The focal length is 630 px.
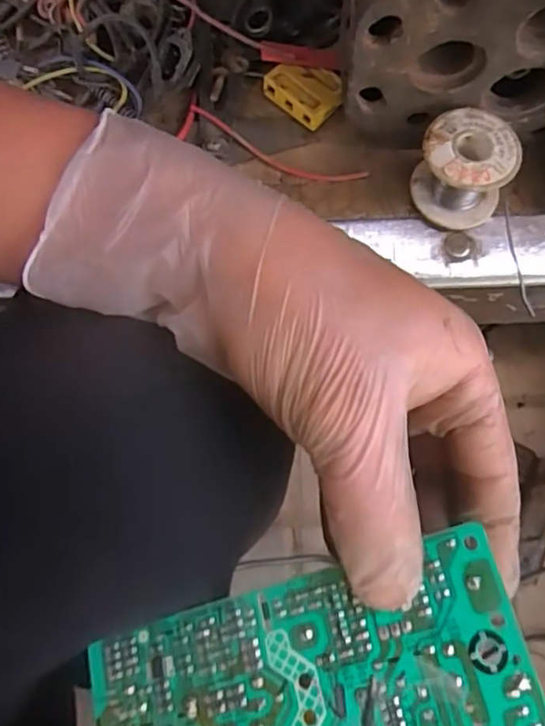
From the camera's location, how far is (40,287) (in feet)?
0.648

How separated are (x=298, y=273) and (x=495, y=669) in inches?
4.64

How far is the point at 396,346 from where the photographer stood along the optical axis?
0.172 m

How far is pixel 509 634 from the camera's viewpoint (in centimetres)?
18.2

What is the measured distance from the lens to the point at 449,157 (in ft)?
1.083

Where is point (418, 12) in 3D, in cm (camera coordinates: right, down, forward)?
(7.0, -16.8, 27.2)

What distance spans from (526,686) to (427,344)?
0.092 m

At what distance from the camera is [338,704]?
0.190 m

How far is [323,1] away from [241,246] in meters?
0.290

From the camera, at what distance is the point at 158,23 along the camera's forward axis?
15.94 inches

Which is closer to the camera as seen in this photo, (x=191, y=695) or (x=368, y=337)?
(x=368, y=337)

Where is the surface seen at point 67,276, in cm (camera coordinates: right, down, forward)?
(-6.1, -2.7, 19.1)

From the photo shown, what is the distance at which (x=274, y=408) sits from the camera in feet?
0.581

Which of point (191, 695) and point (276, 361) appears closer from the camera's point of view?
point (276, 361)

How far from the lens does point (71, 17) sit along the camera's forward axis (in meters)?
0.408

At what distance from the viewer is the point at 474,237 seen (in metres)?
0.375

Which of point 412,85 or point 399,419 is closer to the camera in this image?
point 399,419

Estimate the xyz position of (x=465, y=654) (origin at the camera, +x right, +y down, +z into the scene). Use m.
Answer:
(0.053, 0.076, 0.184)

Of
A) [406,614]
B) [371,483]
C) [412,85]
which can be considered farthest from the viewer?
[412,85]

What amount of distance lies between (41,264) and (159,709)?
0.133 m

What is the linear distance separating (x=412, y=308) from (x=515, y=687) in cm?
10.2

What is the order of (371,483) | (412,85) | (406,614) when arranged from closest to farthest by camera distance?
(371,483), (406,614), (412,85)

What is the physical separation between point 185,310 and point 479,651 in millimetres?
123
